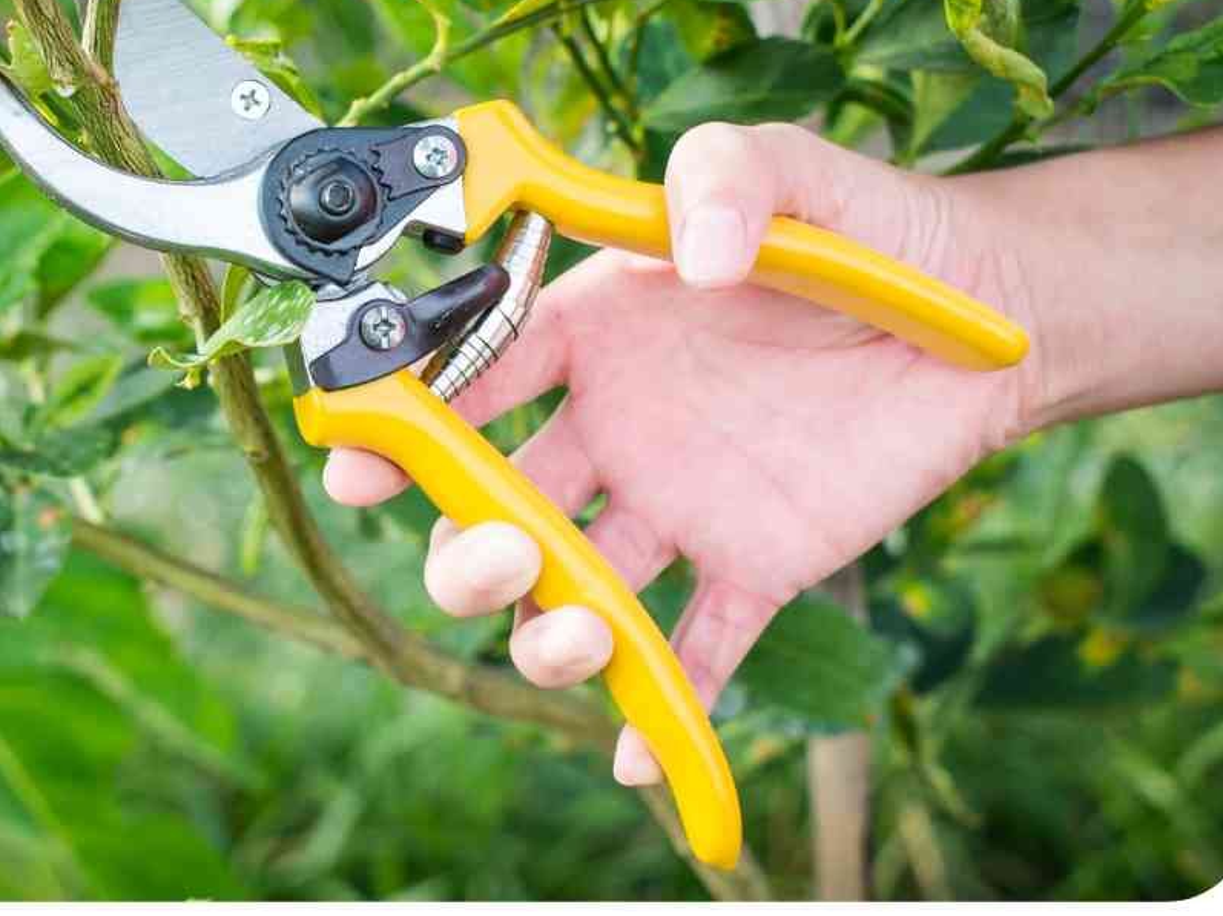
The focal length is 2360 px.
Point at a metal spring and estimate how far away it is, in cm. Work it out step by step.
Location: (502, 313)
Opposite edges: (445, 401), (547, 221)
Size in the image = √((547 − 445)² + (401 − 221)²) = 207 px
Real size ≈ 3.9 cm
Distance = focal length × real size / size in the image = 2360 × 3.9 / 207 = 44.5 cm
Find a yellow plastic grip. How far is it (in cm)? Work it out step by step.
Location: (777, 266)
Opposite edges: (462, 134), (1025, 349)
Size in the image = √((1025 − 462)² + (349 − 134)²) = 603 px
Real size ≈ 11.6 cm
Distance = focal length × real size / size in the image = 2360 × 11.6 / 603 = 45.4 cm
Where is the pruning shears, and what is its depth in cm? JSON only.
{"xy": [453, 326], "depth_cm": 44.6}
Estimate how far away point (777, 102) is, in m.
0.474
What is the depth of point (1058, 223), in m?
0.517
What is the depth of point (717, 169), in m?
0.439
